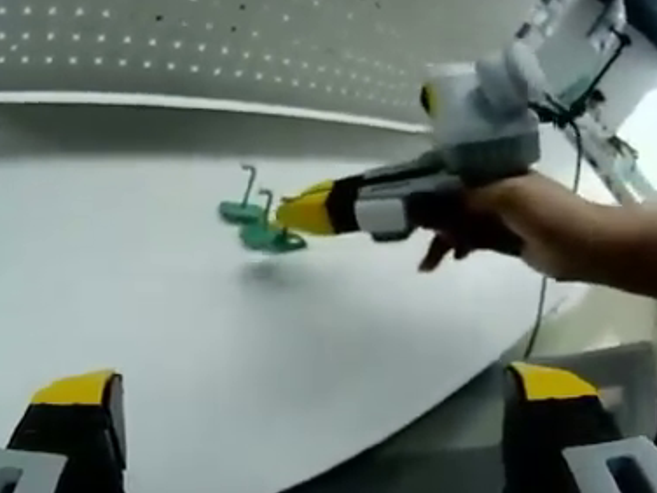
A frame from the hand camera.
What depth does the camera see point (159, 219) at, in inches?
around 11.1 inches

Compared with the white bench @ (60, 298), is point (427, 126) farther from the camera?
yes

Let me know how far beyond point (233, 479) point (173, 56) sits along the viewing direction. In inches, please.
around 4.5 inches

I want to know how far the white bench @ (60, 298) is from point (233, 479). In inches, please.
around 6.5 inches

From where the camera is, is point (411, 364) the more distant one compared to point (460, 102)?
yes

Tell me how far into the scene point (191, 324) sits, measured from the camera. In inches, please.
around 9.7 inches

